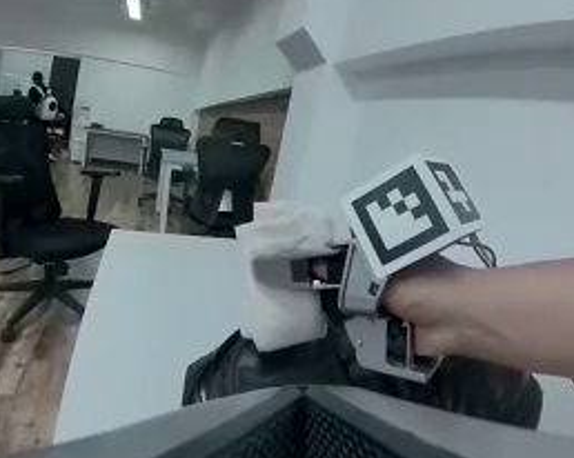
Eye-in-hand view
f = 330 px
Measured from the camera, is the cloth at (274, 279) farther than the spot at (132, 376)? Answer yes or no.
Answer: No
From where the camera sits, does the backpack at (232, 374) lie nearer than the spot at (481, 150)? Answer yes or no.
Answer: Yes
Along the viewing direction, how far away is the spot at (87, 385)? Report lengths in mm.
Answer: Maybe 323 mm.
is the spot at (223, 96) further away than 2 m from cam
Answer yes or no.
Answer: Yes
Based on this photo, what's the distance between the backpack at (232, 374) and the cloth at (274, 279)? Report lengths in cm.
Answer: I'd say 12.6 cm.
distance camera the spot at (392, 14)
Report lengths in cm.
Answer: Approximately 115.8 cm.
